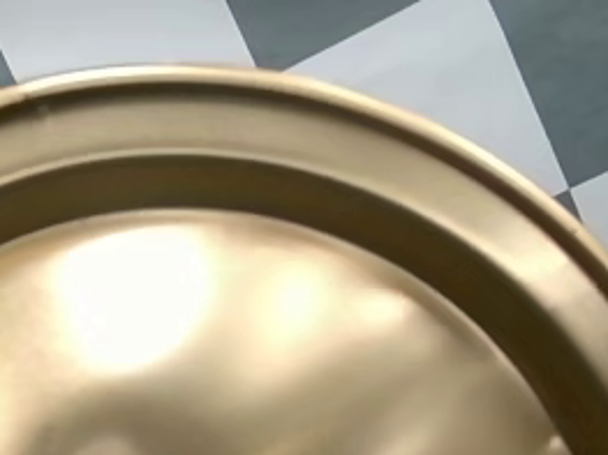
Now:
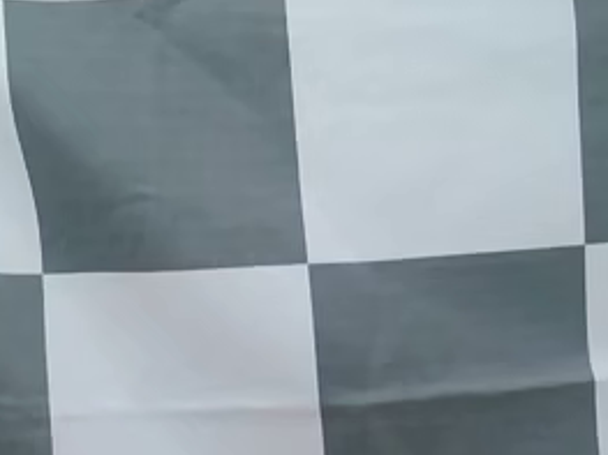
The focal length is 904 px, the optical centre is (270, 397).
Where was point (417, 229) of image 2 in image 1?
hidden
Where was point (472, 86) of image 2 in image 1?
[436, 101]
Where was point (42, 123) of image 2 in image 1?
hidden
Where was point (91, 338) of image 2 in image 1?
hidden
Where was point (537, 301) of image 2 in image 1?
hidden
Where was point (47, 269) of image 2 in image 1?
hidden
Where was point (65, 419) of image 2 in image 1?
out of view
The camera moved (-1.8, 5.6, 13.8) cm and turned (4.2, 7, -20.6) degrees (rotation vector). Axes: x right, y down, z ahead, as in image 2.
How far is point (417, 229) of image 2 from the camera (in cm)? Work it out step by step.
In image 1: hidden, so can't triangulate
Depth ≈ 50.9 cm
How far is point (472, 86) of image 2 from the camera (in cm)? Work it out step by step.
In image 1: (436, 101)
Lens distortion: small
Corrected for the turn = (436, 101) rotated by (-4.2, -7, 20.6) degrees = (402, 231)
Parallax in y = 231 - 86 = 145 px
Pixels from centre = 231 - 397 = -166 px
Depth = (focal length · move down - pixels from centre · move ahead) / parallax = (904 · 5.6 - (-166) · 13.8) / 145 = (5062.4 - (-2290.8)) / 145 = 7353.2 / 145 = 50.7 cm
